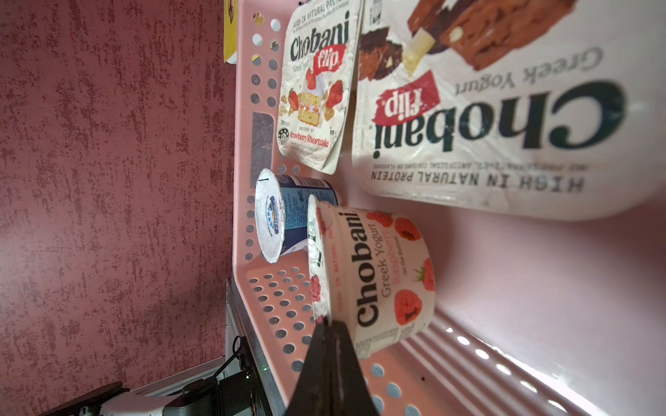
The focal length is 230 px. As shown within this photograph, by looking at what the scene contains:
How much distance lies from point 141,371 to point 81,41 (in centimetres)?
78.0

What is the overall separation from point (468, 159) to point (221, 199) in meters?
0.677

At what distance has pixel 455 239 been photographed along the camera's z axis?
0.433 ft

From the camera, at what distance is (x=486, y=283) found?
12.0 centimetres

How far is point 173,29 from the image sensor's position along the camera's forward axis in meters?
0.508

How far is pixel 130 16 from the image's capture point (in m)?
0.467

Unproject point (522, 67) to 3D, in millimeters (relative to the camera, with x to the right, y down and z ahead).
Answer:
(60, -39, 71)

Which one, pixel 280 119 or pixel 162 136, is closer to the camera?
pixel 280 119

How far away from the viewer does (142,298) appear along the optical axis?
62.0 centimetres

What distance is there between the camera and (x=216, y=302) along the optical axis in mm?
741

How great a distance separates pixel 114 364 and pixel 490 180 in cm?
93.4

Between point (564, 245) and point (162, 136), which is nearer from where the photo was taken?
point (564, 245)

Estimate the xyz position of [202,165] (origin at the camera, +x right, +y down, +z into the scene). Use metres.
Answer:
(-0.330, -0.094, 0.612)

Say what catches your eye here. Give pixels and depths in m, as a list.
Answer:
- round raspberry Chobani (375,281): 0.102 m

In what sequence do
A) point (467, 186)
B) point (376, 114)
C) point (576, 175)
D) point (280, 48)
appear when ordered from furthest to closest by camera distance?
1. point (280, 48)
2. point (376, 114)
3. point (467, 186)
4. point (576, 175)

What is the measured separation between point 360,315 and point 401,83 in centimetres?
9.8

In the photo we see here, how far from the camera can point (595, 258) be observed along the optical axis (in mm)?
88

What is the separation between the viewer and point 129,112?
50.6 cm
